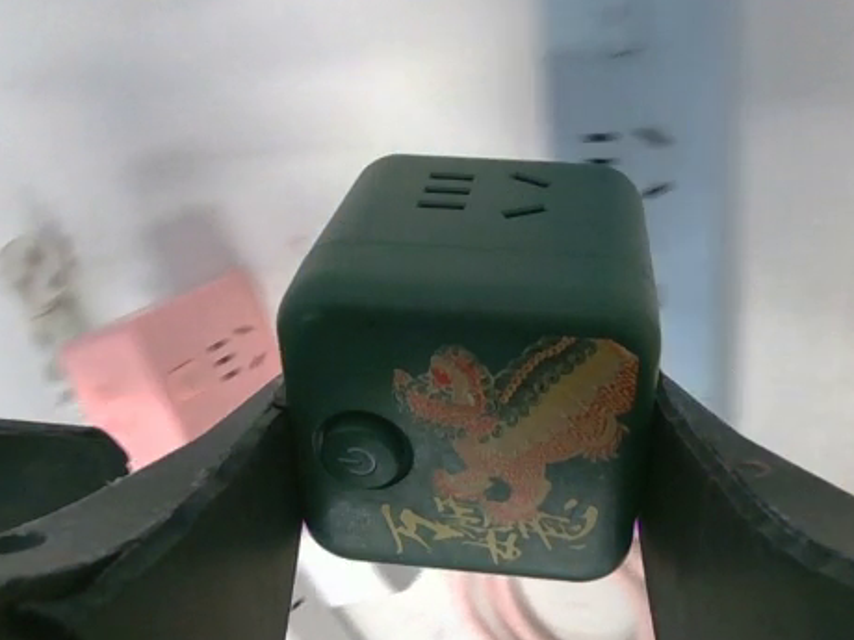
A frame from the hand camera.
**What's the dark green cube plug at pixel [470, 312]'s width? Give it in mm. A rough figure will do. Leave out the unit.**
52

